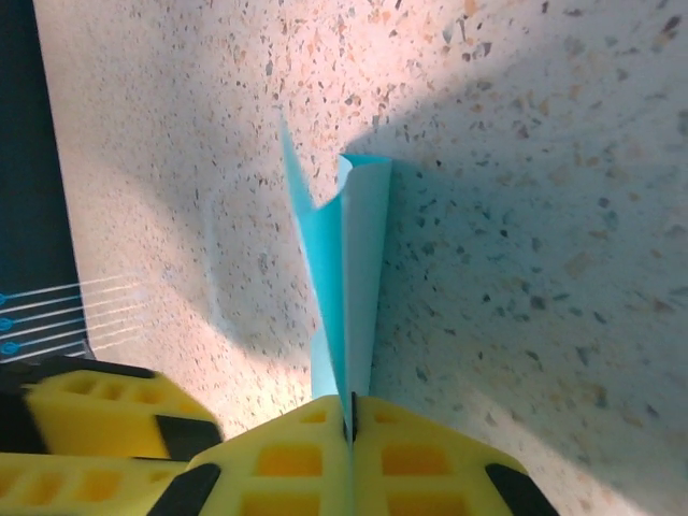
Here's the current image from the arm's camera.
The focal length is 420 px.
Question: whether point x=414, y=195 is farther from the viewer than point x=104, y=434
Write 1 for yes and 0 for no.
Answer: 0

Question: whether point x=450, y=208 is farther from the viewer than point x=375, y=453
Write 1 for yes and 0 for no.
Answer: 1

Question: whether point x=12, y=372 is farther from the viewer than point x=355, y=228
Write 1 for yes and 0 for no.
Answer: 1

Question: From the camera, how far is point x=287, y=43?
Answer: 13.2cm.

